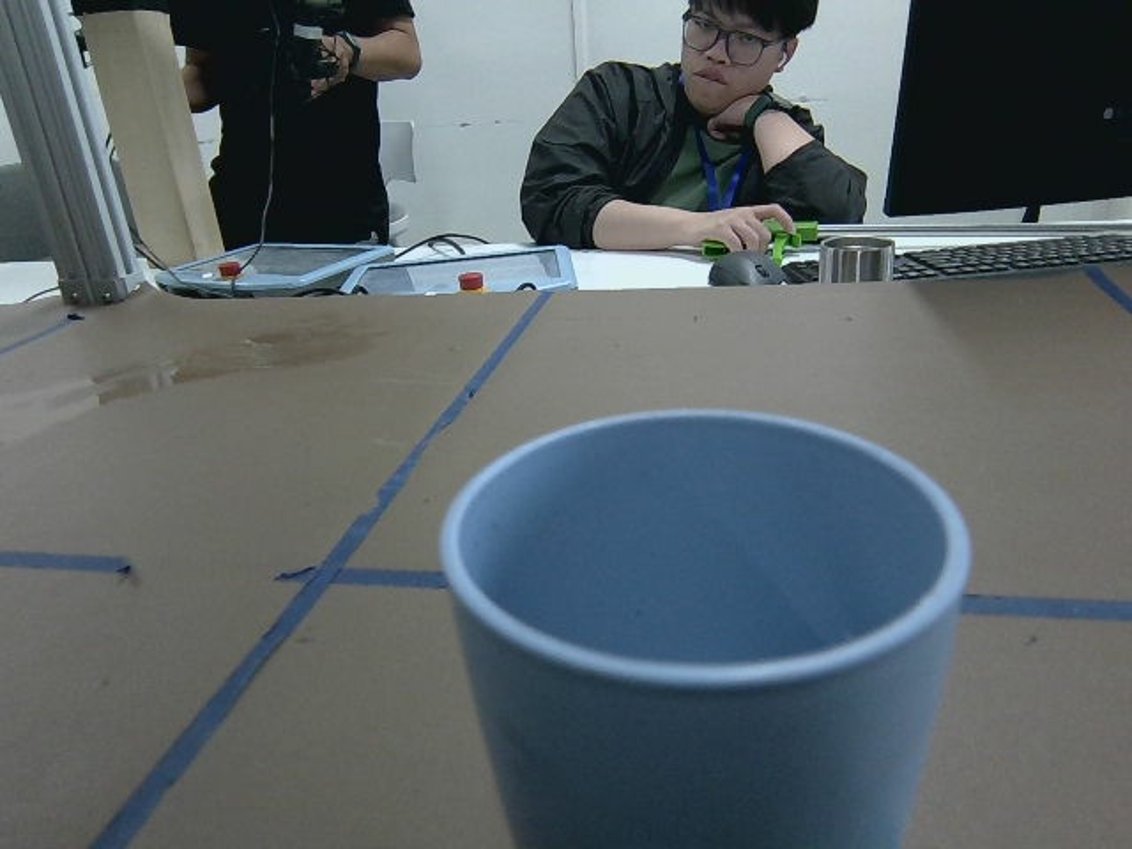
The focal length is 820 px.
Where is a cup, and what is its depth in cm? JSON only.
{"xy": [704, 600], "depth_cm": 16.9}
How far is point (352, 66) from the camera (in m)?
1.622
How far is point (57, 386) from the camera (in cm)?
54.4
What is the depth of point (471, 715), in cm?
23.9
